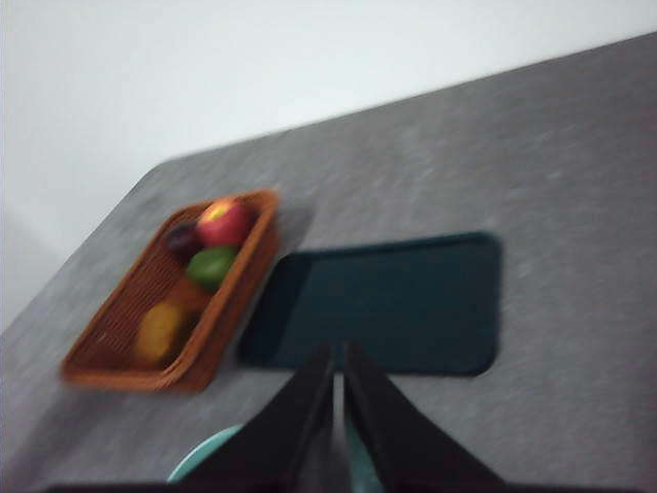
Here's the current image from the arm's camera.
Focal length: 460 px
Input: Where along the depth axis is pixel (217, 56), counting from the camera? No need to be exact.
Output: About 82cm
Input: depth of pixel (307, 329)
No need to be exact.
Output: About 48cm
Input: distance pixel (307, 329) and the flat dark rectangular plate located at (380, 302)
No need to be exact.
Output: About 8cm
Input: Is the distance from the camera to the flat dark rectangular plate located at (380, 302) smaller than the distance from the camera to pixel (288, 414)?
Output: No
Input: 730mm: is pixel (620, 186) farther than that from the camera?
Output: No
